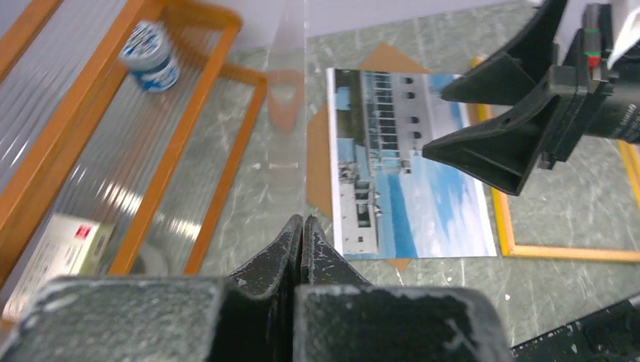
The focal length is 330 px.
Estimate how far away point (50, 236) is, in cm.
35.3
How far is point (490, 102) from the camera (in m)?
0.300
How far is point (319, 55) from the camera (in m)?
0.709
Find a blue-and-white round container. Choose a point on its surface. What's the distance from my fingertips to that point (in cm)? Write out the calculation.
Where the fingertips would meet: pixel (305, 221), depth ≈ 14.9 cm
Blue-and-white round container: pixel (145, 56), depth ≈ 41.0 cm
Ahead = object depth - fingertip depth = 41.0 - 14.9 = 26.1 cm
Right of the fingertips ≈ -21.5 cm
Down from the fingertips ≈ -17.8 cm
Total distance = √(ahead² + right² + down²) = √(26.1² + (-21.5)² + (-17.8)²) = 38.2 cm
